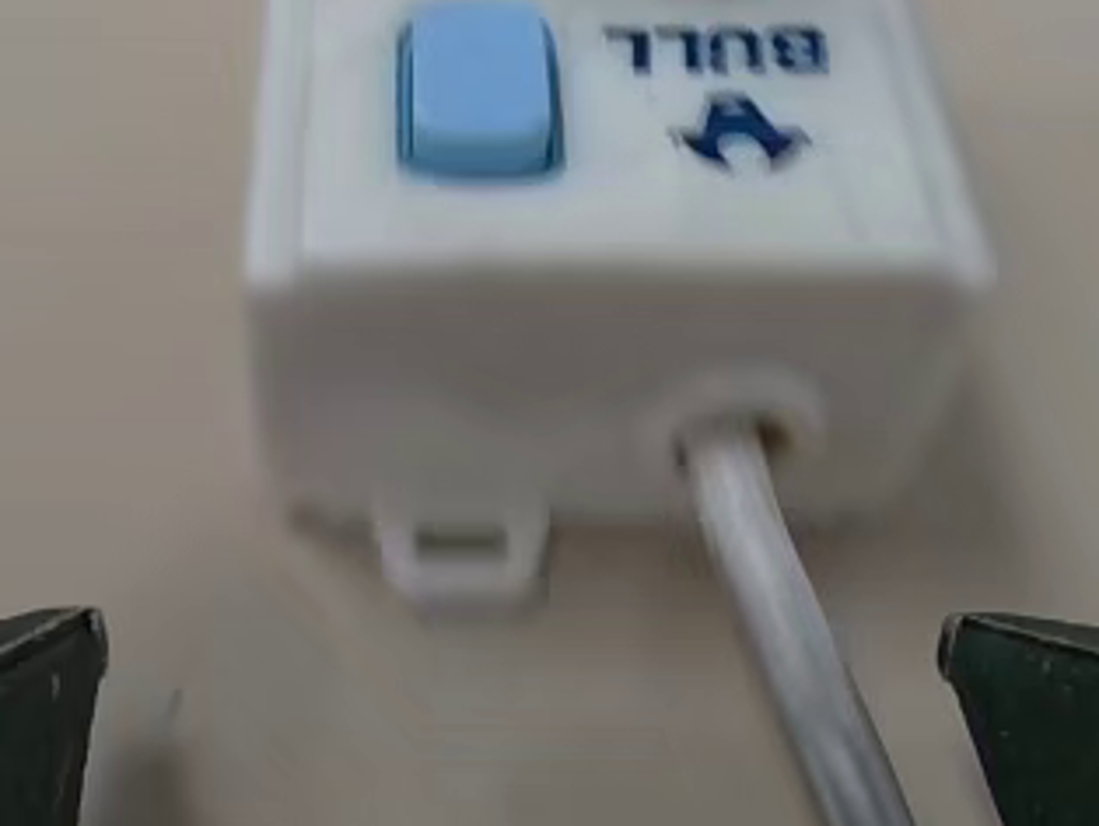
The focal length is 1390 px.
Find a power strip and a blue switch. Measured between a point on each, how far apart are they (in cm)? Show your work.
Power strip: at (603, 187), depth ≈ 10.5 cm
Blue switch: at (481, 117), depth ≈ 10.5 cm
Offset in the image plane ≈ 1.1 cm
Depth offset = 10.5 - 10.5 = 0.0 cm
Distance = √(offset in the image plane² + depth offset²) = √(1.1² + 0.0²) = 1.1 cm
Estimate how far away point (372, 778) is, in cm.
11.7
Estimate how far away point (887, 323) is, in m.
0.106
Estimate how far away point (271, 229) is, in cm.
10.5
